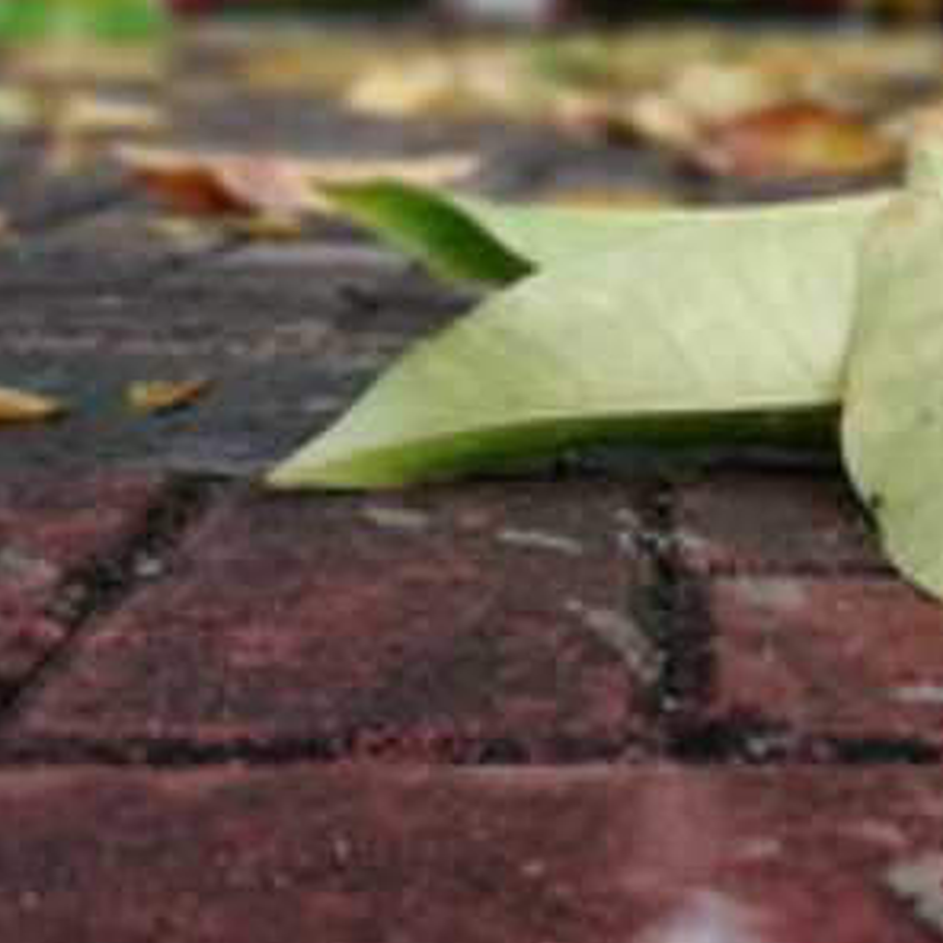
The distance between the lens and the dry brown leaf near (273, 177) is 141.8cm.
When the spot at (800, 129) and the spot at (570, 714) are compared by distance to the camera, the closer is the spot at (570, 714).
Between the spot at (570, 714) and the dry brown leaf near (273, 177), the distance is 53.6cm.
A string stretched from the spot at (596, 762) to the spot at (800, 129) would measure 77.2cm.
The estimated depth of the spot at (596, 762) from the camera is 90.1cm.
